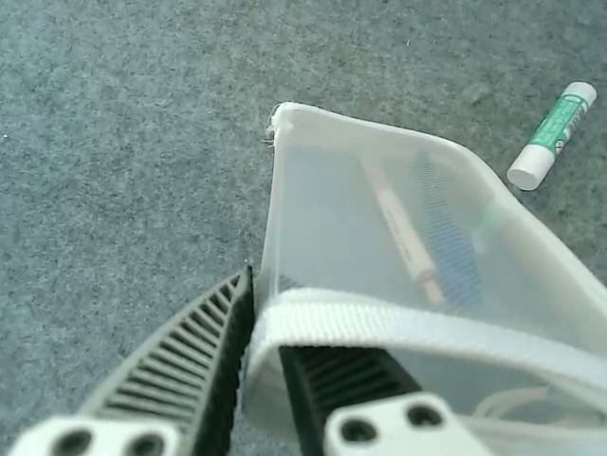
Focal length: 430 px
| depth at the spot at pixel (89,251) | 23 cm |
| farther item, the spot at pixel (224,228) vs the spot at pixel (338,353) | the spot at pixel (224,228) |
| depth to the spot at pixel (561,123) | 25 cm |
